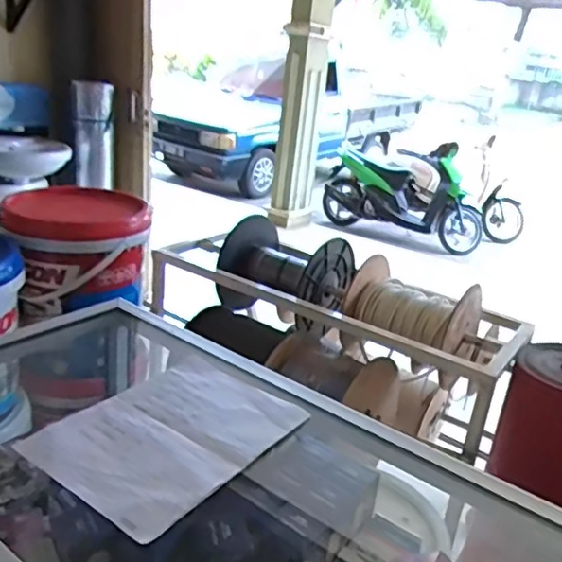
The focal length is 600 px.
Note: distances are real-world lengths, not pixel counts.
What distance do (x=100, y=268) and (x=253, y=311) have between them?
0.905 metres

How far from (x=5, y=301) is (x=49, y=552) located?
0.585m

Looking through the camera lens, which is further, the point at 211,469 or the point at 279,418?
the point at 279,418

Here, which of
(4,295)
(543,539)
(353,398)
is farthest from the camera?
(543,539)

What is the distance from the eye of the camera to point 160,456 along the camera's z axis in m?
0.577

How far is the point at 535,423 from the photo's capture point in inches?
54.43

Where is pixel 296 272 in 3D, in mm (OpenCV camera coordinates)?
(45, -23, 1727)

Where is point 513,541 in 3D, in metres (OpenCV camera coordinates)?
(0.606, 0.680, 1.564)

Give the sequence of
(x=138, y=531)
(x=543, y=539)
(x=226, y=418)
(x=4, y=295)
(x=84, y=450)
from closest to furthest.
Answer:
(x=138, y=531) → (x=84, y=450) → (x=226, y=418) → (x=4, y=295) → (x=543, y=539)

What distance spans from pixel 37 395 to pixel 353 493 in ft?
2.943

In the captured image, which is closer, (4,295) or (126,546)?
(126,546)

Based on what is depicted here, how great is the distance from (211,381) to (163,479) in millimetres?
169

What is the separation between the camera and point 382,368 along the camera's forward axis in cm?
153.6

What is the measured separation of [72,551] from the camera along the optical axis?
584mm

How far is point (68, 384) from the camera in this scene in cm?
133.3

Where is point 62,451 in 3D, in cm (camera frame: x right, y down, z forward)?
(-19.8, 15.5, 54.6)

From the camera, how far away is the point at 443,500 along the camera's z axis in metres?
1.392

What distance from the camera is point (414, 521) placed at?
1057 millimetres

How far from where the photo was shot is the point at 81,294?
126.5cm

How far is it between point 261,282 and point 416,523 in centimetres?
91.3

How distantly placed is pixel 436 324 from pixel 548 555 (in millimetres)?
687

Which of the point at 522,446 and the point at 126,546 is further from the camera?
the point at 522,446

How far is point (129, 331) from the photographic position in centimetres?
91.7
